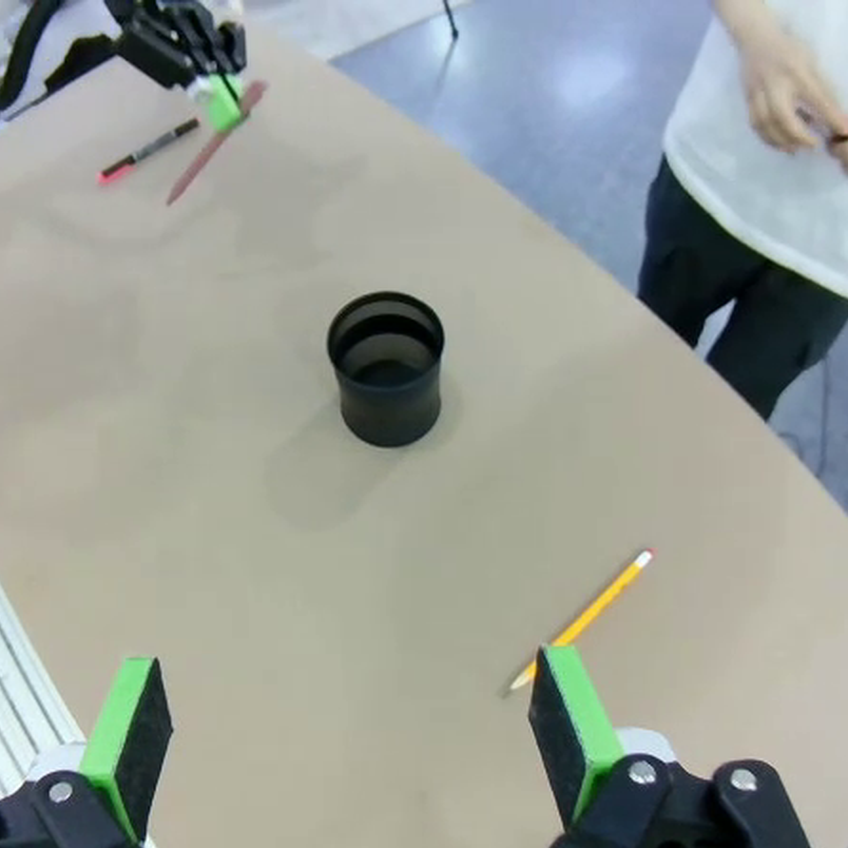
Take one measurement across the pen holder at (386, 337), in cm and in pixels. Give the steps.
Physical size ≈ 12.0 cm
Edges: (385, 291), (385, 445)
Apparent size = 445 − 291 = 154 px
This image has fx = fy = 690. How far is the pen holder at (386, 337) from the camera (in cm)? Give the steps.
Depth = focal length × physical size ÷ apparent size = 690 × 12.0 ÷ 154 = 53.8 cm
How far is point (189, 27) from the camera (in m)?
0.426
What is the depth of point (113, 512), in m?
0.556
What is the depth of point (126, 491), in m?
0.562
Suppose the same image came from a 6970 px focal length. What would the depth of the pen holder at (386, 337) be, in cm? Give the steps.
Depth = focal length × physical size ÷ apparent size = 6970 × 12.0 ÷ 154 = 543.1 cm
